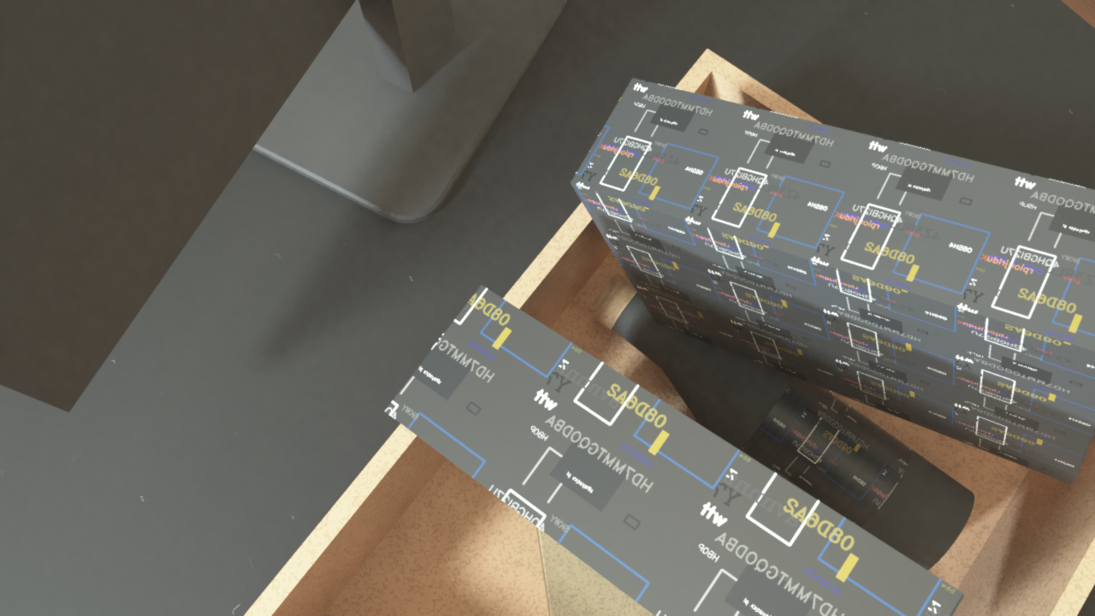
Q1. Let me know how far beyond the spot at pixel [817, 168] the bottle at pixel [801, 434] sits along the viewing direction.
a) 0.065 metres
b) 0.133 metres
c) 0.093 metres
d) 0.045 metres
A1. b

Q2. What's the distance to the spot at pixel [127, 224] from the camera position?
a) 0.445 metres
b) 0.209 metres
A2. a

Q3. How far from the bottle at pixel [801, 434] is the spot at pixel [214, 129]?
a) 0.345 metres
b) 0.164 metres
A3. a

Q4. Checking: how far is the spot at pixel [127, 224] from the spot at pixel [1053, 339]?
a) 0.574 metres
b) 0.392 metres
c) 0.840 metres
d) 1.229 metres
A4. b

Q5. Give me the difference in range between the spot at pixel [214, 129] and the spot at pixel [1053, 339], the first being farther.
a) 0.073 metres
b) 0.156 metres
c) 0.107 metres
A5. b

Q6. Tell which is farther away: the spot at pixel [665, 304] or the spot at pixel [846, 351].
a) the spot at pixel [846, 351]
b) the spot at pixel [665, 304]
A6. b

